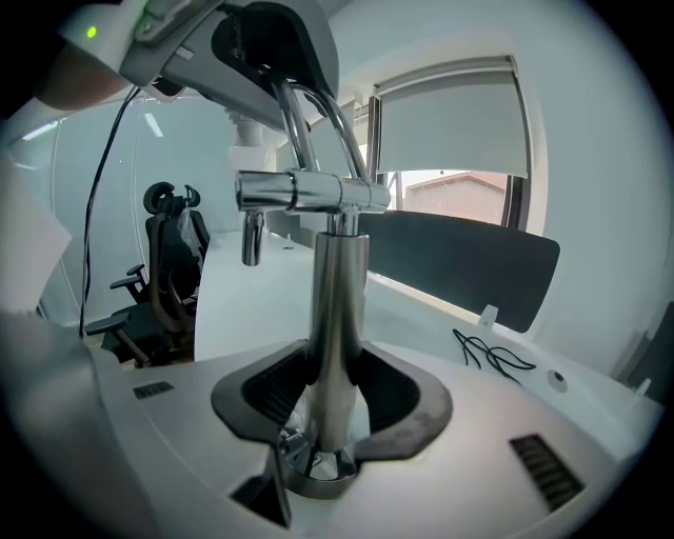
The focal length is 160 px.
Q: What's the straight distance from the chrome post at (x=334, y=304) over to the crossbar joint at (x=305, y=193)? Reply in plain English.
A: Measured in 3D, the distance from the chrome post at (x=334, y=304) to the crossbar joint at (x=305, y=193) is 5.0 centimetres.
Q: Tell which is farther away: the chrome post at (x=334, y=304) or the spot at pixel (x=382, y=304). Reply in plain English.
A: Given the chrome post at (x=334, y=304) and the spot at pixel (x=382, y=304), the farther one from the lens is the spot at pixel (x=382, y=304).
Q: What's the camera's distance to the crossbar joint at (x=305, y=193)? Reply in plain English.
A: The scene depth at the crossbar joint at (x=305, y=193) is 5.5 centimetres.
Q: So how far away from us is the spot at pixel (x=202, y=245) in this picture? Reply in plain English.
A: From where the picture was taken, the spot at pixel (x=202, y=245) is about 110.3 centimetres away.
